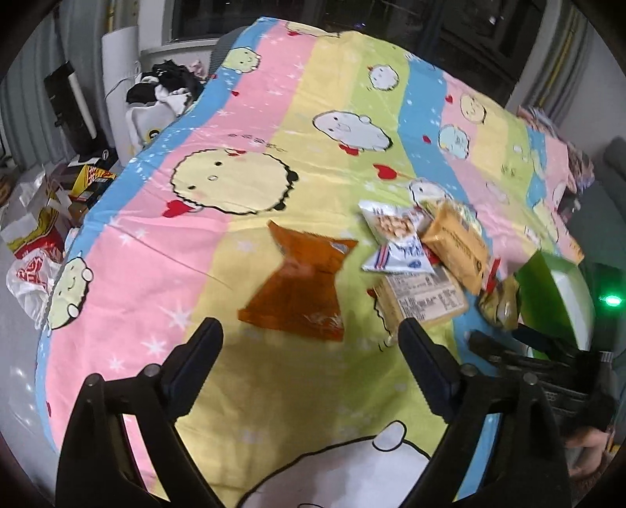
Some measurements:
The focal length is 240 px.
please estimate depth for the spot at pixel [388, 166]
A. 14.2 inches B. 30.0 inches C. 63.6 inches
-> A.
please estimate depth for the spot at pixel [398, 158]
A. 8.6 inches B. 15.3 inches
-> B.
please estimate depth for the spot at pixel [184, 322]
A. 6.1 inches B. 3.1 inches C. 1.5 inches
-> A.
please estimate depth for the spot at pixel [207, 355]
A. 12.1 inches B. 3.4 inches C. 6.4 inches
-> B.
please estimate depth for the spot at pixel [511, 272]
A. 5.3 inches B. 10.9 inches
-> B.
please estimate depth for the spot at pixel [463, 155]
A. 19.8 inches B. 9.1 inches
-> A.
